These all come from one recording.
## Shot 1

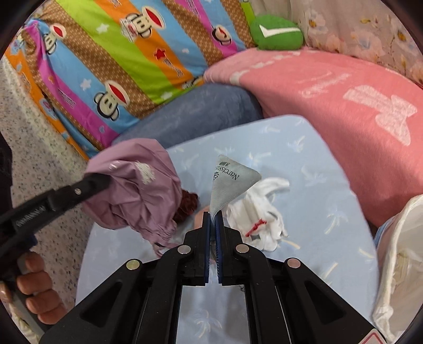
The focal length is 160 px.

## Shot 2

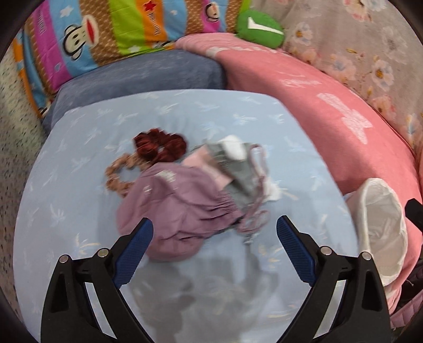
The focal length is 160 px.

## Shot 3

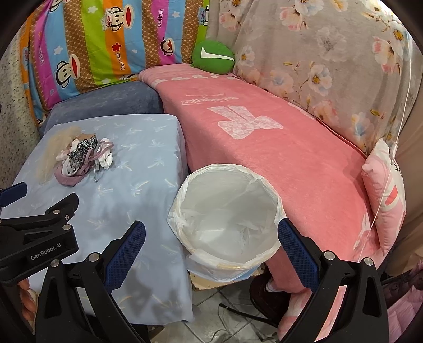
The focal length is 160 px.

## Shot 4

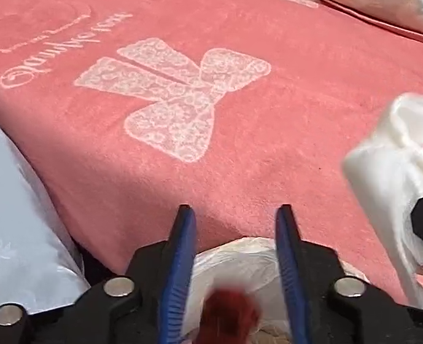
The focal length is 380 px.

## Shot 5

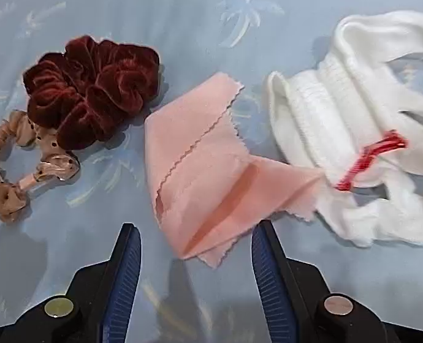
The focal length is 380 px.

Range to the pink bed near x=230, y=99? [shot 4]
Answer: Seen from the camera, the pink bed near x=230, y=99 lies at a depth of 21 inches.
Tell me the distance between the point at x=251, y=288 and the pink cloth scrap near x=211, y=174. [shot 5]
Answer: The vector from the point at x=251, y=288 to the pink cloth scrap near x=211, y=174 has a length of 2 inches.
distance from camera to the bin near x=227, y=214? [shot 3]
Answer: The camera sees the bin near x=227, y=214 at a depth of 21 inches.
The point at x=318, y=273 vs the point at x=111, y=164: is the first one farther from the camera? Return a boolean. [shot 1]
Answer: true
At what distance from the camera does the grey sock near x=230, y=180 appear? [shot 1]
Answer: The grey sock near x=230, y=180 is at a depth of 5 inches.
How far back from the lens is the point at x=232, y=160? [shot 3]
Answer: From where the picture was taken, the point at x=232, y=160 is about 18 inches away.
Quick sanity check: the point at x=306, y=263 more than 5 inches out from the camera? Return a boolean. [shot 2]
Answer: false
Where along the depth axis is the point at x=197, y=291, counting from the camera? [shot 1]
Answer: From the lens, the point at x=197, y=291 is about 8 inches away.
